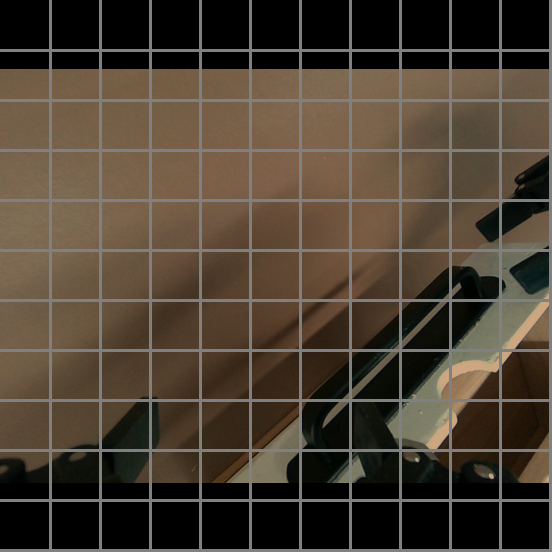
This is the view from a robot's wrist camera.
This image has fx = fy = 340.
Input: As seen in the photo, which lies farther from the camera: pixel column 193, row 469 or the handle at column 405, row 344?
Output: pixel column 193, row 469
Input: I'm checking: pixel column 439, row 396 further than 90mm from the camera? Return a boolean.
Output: true
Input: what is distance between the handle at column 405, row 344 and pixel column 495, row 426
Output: 198mm
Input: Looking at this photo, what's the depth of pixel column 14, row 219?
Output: 227mm
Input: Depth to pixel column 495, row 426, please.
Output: 338mm
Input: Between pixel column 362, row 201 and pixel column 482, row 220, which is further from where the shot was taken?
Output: pixel column 362, row 201
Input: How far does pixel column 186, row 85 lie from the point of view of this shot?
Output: 275mm
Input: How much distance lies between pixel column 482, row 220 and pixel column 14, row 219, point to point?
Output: 397mm
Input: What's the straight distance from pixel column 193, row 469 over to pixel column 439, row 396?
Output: 235mm
